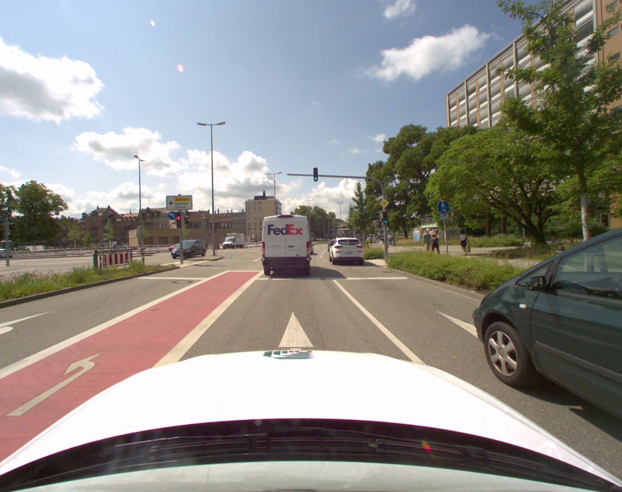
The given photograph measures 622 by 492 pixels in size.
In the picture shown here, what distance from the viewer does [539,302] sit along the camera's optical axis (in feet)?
9.44

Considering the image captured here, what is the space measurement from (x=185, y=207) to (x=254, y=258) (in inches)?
305

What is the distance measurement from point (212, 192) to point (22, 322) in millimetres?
23023

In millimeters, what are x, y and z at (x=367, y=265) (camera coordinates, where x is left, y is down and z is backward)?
(-3075, 1087, -17253)

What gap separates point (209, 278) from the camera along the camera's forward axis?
11.8 metres

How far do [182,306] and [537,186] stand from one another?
20.2 m

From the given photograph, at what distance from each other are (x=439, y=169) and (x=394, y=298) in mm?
12606

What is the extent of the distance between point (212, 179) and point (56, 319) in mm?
23085

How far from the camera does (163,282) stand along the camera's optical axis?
10.4 meters

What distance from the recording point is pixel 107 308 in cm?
638

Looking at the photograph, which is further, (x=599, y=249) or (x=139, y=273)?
(x=139, y=273)

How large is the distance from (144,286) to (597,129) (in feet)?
38.3

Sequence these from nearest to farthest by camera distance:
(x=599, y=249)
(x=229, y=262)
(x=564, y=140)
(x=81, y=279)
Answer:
(x=599, y=249) < (x=564, y=140) < (x=81, y=279) < (x=229, y=262)

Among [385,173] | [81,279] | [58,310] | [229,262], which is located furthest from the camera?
[385,173]

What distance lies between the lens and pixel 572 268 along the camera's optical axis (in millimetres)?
2650

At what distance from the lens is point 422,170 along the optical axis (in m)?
52.3

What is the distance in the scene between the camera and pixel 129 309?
20.5ft

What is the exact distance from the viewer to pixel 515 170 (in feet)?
21.9

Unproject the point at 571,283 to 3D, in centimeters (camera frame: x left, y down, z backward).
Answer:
(-206, 29, -260)

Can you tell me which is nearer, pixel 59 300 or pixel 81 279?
pixel 59 300

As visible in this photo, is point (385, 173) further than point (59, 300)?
Yes

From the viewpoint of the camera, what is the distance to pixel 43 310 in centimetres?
600

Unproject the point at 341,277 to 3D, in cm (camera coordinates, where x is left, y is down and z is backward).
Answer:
(-113, 121, -1186)
